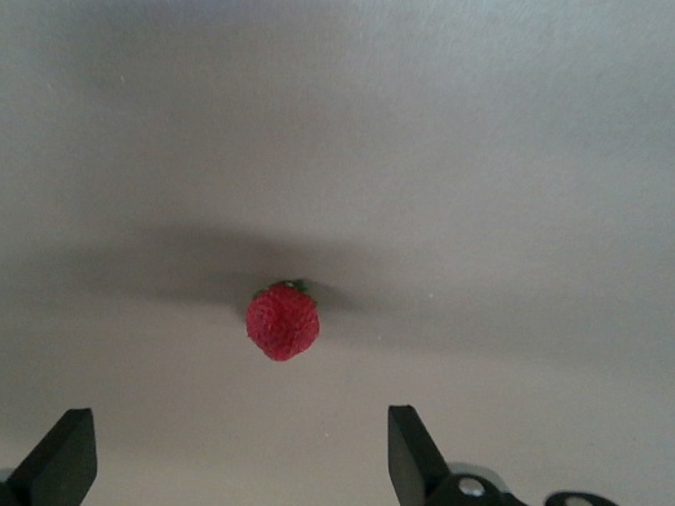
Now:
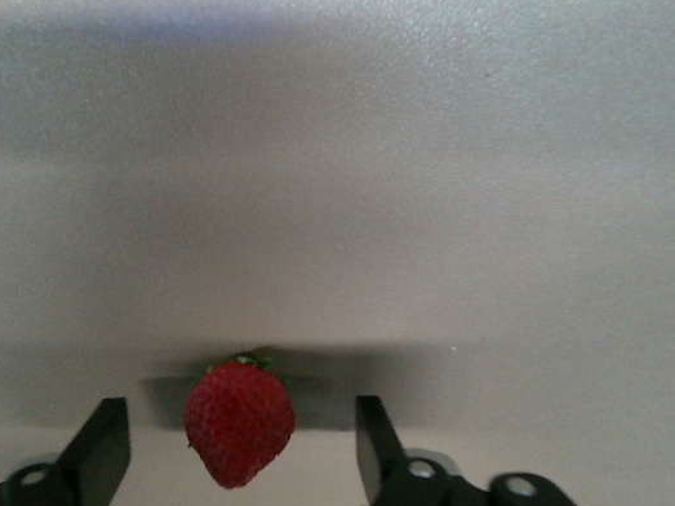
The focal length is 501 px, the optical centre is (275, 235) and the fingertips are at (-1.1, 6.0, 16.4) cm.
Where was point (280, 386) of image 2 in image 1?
[312, 304]
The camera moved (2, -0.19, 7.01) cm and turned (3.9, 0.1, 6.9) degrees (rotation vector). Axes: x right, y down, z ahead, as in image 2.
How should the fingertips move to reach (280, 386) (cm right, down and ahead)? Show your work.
In image 1: (312, 304)
Lens distortion: small
With the camera's turn undone = (312, 304) rotated by (-3.9, -0.1, -6.9) degrees = (322, 334)
Shift in y = 334 - 386 = -52 px
Pixels from centre = 334 - 235 = 99 px
Depth = (focal length × move down - pixels from centre × move ahead) / shift = (501 × (-0.19) - 99 × 7.01) / (-52) = (-95.19 - 693.99) / (-52) = -789.18 / (-52) = 15.2 cm
Right of the camera = (x - centre x) × depth / focal length = (280 - 275) × 15.2 / 501 = 0.2 cm
Down from the camera = (y - centre y) × depth / focal length = (386 - 235) × 15.2 / 501 = 4.6 cm
From the fingertips = (right, down, depth) - fingertips = (0.2, 4.6, 15.2) - (-1.1, 6.0, 16.4) = (1.3, -1.4, -1.2) cm
Between the fingers? maybe
